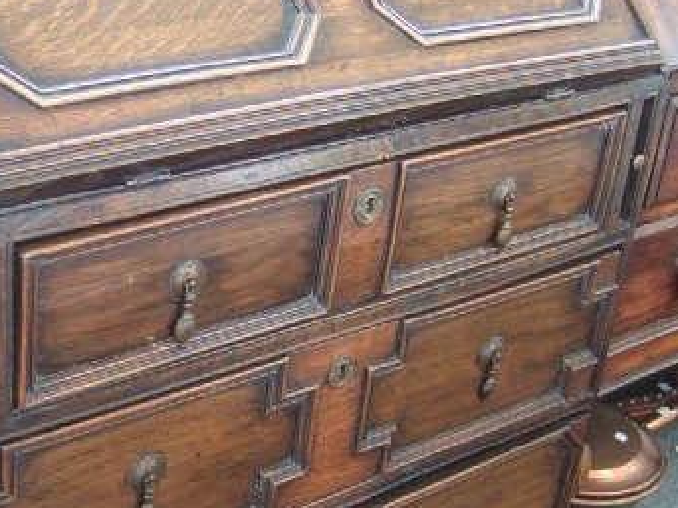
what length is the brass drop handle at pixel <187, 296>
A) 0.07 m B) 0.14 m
A)
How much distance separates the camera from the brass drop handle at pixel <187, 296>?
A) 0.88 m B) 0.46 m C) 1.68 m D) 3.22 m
C)
